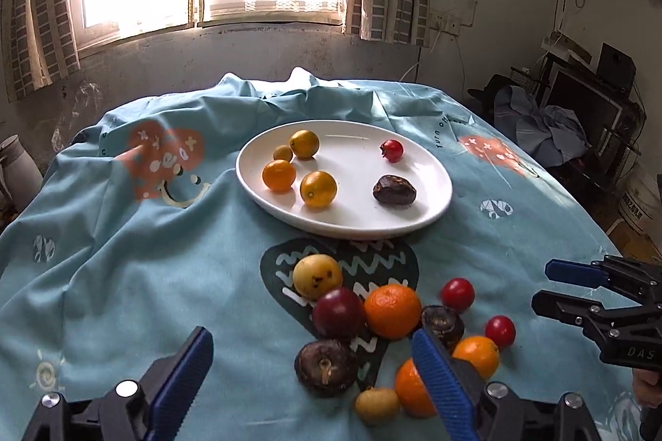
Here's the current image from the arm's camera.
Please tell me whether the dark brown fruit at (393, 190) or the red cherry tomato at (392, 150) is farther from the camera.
My answer is the red cherry tomato.
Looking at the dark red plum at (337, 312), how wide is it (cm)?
It measures about 3.8 centimeters.
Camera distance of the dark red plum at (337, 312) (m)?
0.203 meters, roughly.
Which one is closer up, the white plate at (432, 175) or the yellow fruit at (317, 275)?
The yellow fruit is the nearer one.
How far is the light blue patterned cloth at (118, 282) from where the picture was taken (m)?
Roughly 0.225 meters from the viewpoint.
